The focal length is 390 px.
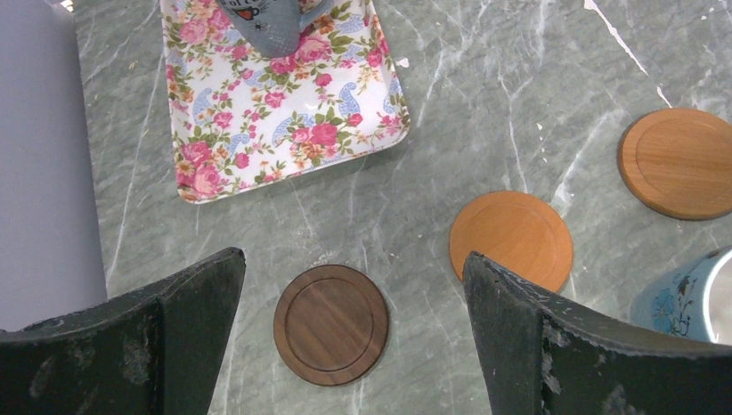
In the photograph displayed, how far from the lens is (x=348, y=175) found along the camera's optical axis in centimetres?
33.6

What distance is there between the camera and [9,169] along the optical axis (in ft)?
1.069

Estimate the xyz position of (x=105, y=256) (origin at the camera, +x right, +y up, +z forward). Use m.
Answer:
(-0.238, -0.045, 0.348)

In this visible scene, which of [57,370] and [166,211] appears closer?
[57,370]

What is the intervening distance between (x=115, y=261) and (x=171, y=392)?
1.007ft

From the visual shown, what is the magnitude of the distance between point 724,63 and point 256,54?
1.350 ft

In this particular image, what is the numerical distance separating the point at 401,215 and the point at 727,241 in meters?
0.237

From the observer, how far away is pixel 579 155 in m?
0.310

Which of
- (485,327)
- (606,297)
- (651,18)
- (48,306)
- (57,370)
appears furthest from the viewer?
(651,18)

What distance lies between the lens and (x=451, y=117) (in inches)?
13.28

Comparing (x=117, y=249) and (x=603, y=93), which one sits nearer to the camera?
(x=603, y=93)

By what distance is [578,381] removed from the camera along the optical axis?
0.067m

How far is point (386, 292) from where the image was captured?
30.1 cm

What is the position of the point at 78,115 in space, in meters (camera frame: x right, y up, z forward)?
(-0.327, 0.105, 0.434)

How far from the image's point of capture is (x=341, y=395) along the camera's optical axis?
11.15 inches

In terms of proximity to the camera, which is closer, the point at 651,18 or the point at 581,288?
the point at 581,288

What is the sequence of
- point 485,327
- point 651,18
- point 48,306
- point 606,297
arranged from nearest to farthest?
point 485,327 → point 606,297 → point 48,306 → point 651,18

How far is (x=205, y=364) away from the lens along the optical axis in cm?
11.5

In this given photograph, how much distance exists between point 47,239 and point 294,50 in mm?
280

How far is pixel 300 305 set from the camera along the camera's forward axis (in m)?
0.301

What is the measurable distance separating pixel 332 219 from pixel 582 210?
19.9 cm

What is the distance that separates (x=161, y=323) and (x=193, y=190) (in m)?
0.282

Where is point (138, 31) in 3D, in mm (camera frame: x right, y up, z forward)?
(-254, 196, 427)
